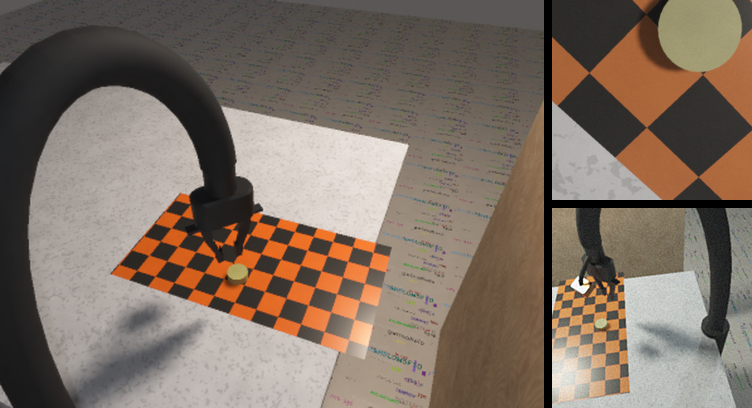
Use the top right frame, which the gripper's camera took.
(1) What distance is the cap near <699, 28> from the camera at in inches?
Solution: 7.1 in.
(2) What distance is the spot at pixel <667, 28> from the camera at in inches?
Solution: 7.1 in.
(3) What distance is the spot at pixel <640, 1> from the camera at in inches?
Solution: 7.6 in.
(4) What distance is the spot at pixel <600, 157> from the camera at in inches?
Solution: 8.5 in.
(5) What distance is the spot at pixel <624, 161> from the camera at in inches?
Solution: 8.5 in.
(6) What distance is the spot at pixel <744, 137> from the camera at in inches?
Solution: 8.2 in.
